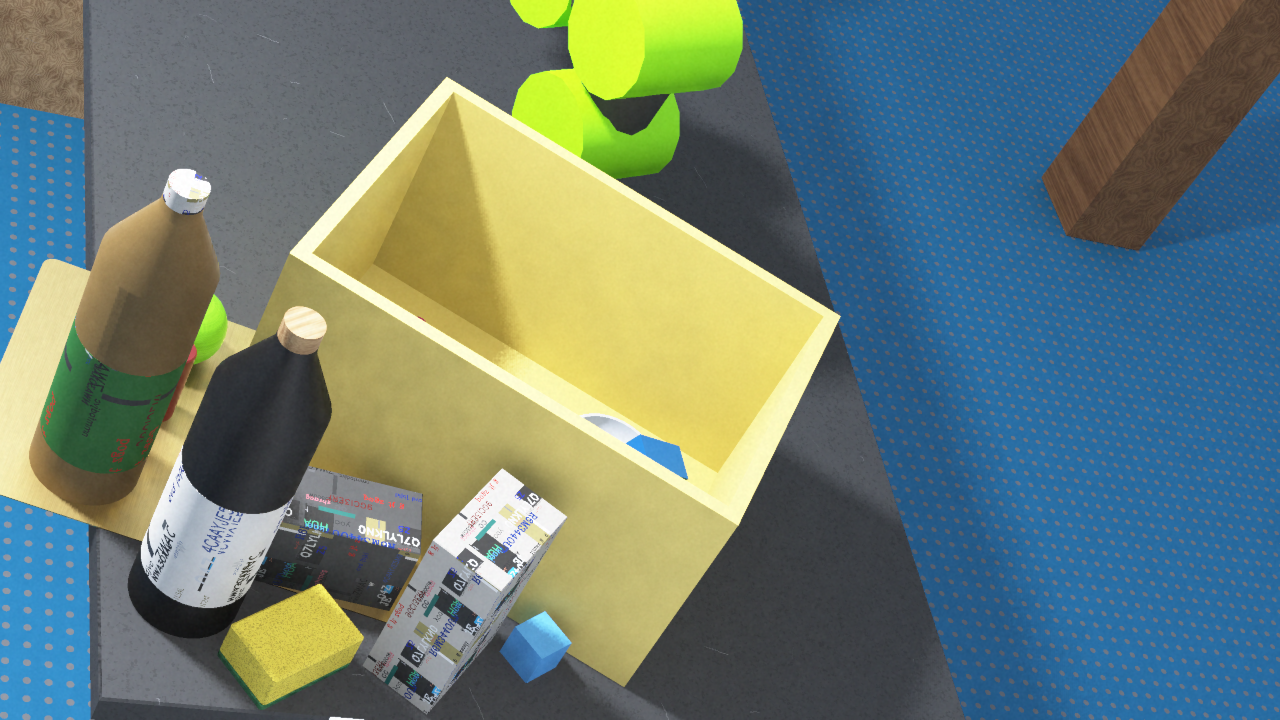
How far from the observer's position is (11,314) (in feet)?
9.99

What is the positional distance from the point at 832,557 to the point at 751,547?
85 mm

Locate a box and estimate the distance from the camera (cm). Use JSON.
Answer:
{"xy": [463, 590], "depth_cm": 160.7}

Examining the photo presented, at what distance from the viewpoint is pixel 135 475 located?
1.70 meters

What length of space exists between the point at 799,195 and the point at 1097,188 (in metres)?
0.63

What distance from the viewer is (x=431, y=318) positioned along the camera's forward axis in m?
2.00

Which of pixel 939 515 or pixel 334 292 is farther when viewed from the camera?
pixel 939 515

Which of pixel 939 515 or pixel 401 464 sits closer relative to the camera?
pixel 401 464

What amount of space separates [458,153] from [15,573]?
3.771 feet

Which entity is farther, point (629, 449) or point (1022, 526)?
point (1022, 526)

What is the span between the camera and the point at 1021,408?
3867 mm

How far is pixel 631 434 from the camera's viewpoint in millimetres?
1969

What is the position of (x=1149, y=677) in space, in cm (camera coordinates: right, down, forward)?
(82.5, 51.4, 351.9)

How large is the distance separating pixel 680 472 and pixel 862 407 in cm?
33.8

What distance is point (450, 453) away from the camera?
1716 millimetres

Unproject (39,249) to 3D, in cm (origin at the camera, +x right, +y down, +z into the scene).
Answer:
(-87.1, -16.0, 315.2)

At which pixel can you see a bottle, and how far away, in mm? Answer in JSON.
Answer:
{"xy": [233, 481], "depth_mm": 1528}

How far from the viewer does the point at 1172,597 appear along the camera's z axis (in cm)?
368.2

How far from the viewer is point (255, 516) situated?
155.8cm
